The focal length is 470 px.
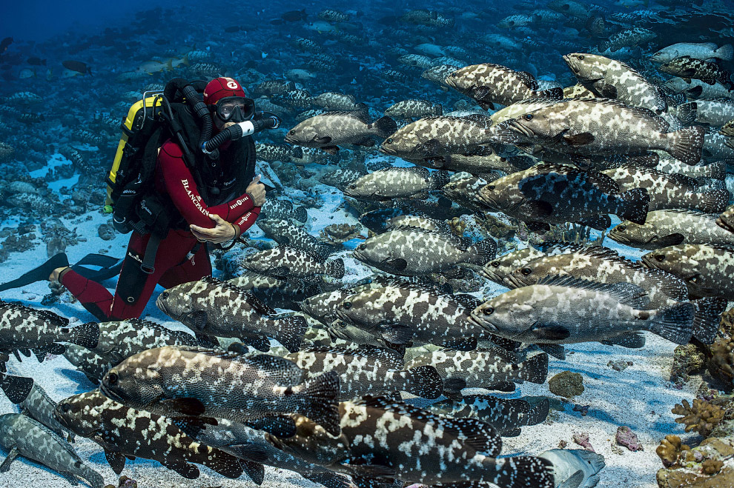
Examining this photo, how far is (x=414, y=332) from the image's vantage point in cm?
375

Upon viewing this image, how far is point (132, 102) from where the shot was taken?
17938 mm

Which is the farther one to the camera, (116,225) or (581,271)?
(116,225)

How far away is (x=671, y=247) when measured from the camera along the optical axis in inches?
144

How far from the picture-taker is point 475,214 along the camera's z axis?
5.89m

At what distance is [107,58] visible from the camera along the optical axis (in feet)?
98.4

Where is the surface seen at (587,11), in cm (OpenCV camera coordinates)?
(990, -1045, 2095)

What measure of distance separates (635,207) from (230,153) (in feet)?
13.8

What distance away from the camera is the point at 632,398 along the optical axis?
456 centimetres

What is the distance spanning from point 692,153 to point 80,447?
553cm

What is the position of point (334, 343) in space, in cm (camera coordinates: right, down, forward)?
(-33, 101, 471)

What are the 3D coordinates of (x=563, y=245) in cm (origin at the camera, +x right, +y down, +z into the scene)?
(166, 1, 394)

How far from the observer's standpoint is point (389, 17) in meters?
26.6

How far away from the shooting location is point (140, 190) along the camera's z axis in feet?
17.3

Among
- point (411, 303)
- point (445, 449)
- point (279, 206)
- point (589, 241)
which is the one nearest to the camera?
point (445, 449)

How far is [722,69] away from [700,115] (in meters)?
0.57

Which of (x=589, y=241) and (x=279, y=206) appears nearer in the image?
(x=589, y=241)

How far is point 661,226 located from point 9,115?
2445 cm

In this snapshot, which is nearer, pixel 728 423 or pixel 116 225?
pixel 728 423

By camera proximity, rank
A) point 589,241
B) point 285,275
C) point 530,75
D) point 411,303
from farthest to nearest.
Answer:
point 589,241 > point 285,275 > point 530,75 > point 411,303

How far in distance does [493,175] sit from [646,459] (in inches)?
114

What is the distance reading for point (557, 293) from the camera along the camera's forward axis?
289 centimetres

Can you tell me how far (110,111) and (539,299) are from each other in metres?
22.1
